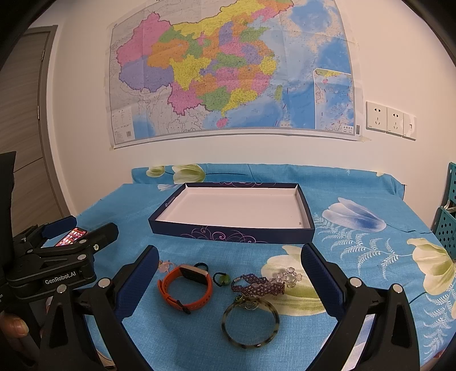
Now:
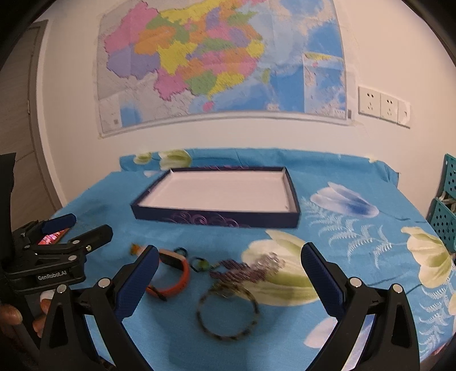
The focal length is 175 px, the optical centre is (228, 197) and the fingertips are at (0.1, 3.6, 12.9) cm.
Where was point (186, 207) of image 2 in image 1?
[204, 222]
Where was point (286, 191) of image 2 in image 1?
[299, 208]
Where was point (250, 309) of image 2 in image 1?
[272, 320]
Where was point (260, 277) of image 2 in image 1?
[279, 290]
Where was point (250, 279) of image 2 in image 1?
[270, 292]
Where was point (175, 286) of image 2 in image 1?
[199, 299]
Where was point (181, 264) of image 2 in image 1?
[205, 279]
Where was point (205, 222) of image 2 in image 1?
[224, 238]
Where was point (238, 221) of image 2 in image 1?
[256, 237]
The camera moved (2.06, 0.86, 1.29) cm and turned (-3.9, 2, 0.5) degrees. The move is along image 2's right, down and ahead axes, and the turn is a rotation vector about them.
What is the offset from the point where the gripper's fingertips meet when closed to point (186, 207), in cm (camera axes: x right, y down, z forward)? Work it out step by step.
Same point in image 1: (204, 222)
Lens distortion: small
Corrected for the turn = (204, 222) rotated by (3.9, -2, -0.5) degrees = (198, 210)
Shift in x = 198 - 186 = 12 px
Pixels from centre = 198 - 228 = -30 px
Depth = (focal length * move right - pixels from centre * move ahead) / shift = (175 * 2.06 - (-30) * 1.29) / 12 = (360.5 - (-38.7)) / 12 = 399.2 / 12 = 33.3 cm
Right of the camera ≈ -8.1 cm
Down from the camera ≈ 1.8 cm
From the fingertips = (right, down, depth) - fingertips = (-8.1, 1.8, 33.3) - (0.1, 3.6, 12.9) = (-8.2, -1.8, 20.4) cm
Between the fingers? no
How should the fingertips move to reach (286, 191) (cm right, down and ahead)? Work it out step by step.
Same point in image 1: (299, 208)
Lens distortion: small
Corrected for the turn = (299, 208) rotated by (3.9, -2, -0.5) degrees = (292, 195)
Shift in x = 292 - 286 = 6 px, too small to triangulate
Depth ≈ 35.3 cm
Right of the camera ≈ 12.1 cm
Down from the camera ≈ -1.2 cm
From the fingertips = (right, down, depth) - fingertips = (12.1, -1.2, 35.3) - (0.1, 3.6, 12.9) = (12.0, -4.8, 22.4) cm
Between the fingers? no
